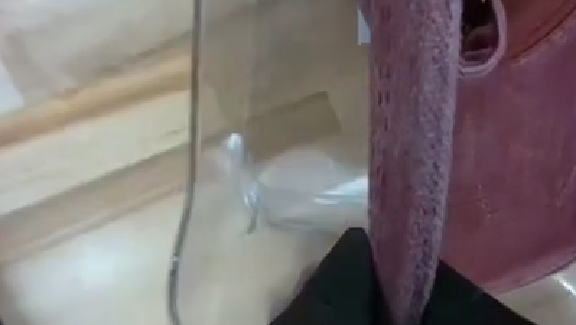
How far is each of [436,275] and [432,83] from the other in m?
0.033

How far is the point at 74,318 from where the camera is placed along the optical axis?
0.895 ft

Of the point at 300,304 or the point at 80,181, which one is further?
the point at 80,181

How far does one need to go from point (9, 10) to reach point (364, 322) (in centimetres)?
24.4

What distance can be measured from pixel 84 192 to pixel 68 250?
34mm

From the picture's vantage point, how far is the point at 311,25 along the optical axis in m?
0.238

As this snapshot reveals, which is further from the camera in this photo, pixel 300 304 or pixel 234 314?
pixel 234 314

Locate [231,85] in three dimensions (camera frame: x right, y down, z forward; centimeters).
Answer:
(-2.8, -3.9, 24.5)

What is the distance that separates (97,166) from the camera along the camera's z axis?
10.02 inches

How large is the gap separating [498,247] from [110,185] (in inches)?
7.64

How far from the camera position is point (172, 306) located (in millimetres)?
271

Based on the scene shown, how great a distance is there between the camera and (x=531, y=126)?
17.4 centimetres

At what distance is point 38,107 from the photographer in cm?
24.9

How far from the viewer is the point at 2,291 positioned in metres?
0.269

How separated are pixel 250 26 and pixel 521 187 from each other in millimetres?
149

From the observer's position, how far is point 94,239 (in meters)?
0.263

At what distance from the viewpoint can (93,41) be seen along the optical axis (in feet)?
0.792

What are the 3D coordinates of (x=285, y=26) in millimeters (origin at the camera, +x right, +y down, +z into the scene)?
(-1, -68, 239)

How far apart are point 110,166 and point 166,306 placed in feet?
0.276

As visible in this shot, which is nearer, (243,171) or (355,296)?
(355,296)

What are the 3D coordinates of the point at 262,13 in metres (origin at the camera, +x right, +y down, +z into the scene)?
(-0.012, -0.074, 0.238)
